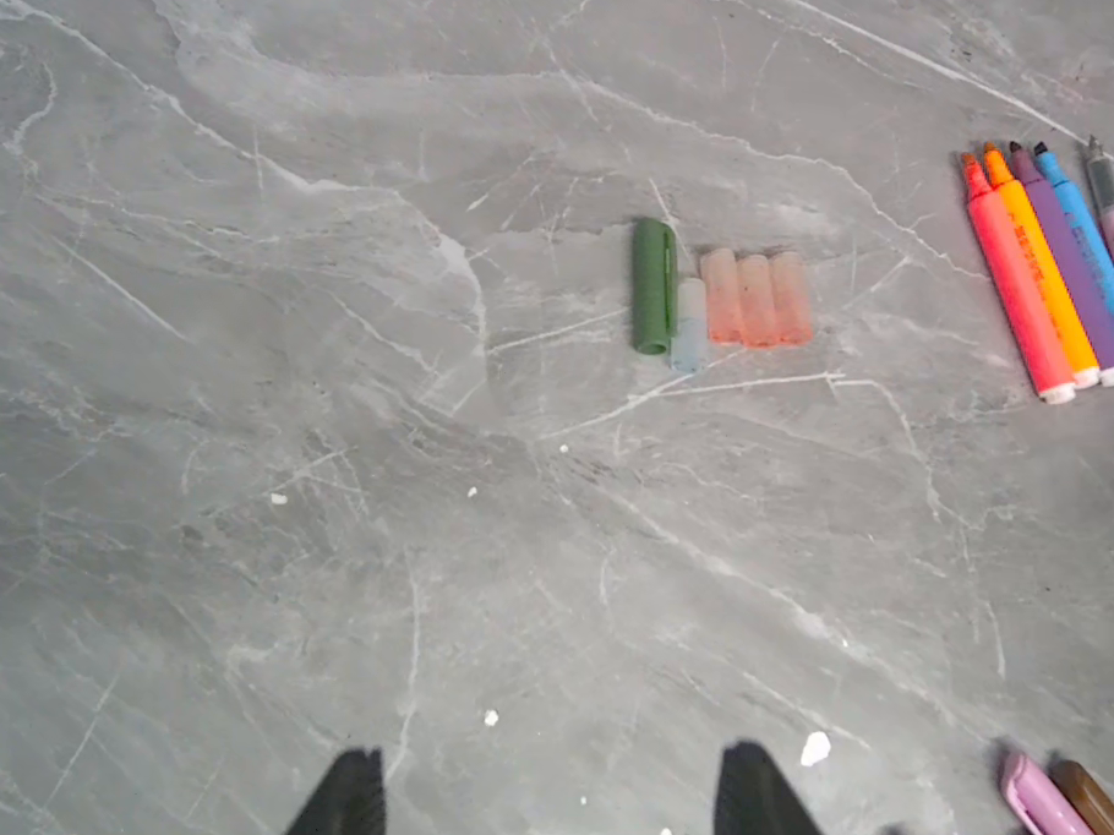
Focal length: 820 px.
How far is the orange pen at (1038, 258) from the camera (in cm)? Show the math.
Physical size ~ 12.3 cm
Edge pixels: (990, 144), (1092, 386)
Size in the image = sqrt((1092 - 990)**2 + (386 - 144)**2) = 263 px
Distance = focal length * physical size / size in the image = 820 * 12.3 / 263 = 38.3 cm
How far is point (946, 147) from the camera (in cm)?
42.6
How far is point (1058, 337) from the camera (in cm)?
37.7
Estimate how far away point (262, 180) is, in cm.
34.3
